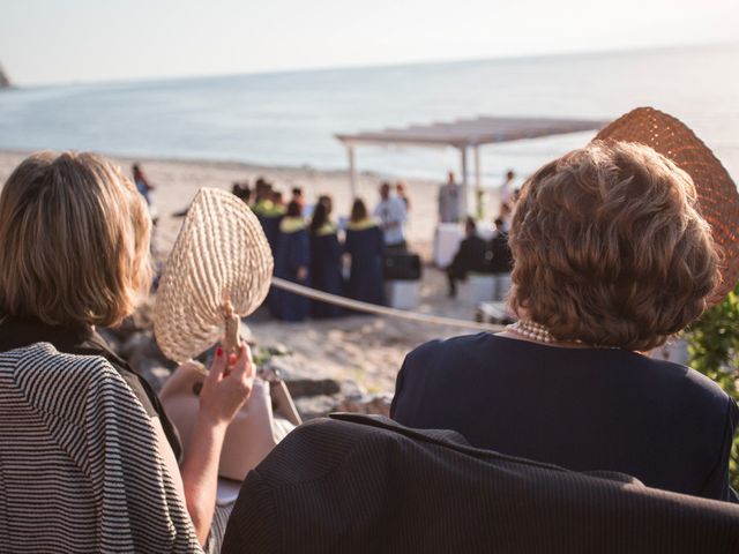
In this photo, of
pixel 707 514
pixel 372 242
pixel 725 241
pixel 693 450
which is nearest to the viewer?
pixel 707 514

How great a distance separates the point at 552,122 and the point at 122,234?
47.6 ft

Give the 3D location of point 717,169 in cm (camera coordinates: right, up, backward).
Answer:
(74, 23, -183)

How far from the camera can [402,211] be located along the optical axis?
13.2 metres

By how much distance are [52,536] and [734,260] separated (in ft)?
4.73

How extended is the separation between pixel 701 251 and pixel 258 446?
3.91 ft

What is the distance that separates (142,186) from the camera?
14086mm

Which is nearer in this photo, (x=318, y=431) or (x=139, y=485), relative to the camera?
(x=318, y=431)

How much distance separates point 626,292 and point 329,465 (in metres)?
0.60

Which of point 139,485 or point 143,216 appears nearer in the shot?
point 139,485

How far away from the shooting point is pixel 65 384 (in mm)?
1405

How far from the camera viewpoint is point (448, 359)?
56.0 inches

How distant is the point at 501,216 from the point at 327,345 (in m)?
3.92

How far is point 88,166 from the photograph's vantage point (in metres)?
1.89

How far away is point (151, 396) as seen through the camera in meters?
1.83

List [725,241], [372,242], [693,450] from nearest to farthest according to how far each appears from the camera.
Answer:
[693,450] < [725,241] < [372,242]

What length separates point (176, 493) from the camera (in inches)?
58.3

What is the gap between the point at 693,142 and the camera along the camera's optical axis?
187 centimetres

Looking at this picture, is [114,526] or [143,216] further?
[143,216]

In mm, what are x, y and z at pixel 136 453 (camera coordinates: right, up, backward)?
(-383, -290, -1421)

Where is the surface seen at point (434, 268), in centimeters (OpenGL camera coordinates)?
(108, 14, -1434)

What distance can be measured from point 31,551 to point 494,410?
0.85 metres

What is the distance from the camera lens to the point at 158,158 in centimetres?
4581
